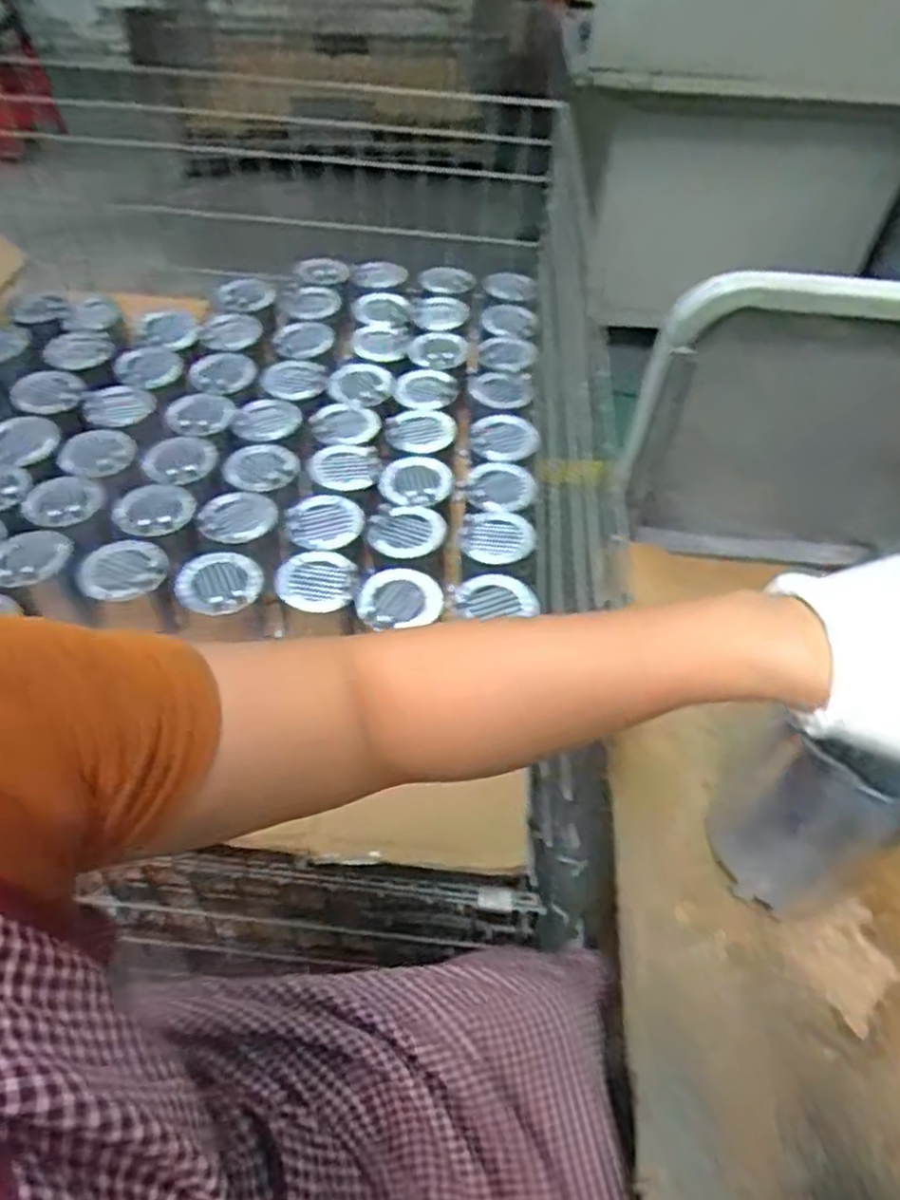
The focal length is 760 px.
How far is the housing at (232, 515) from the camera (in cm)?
89.3
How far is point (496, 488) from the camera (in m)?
0.941
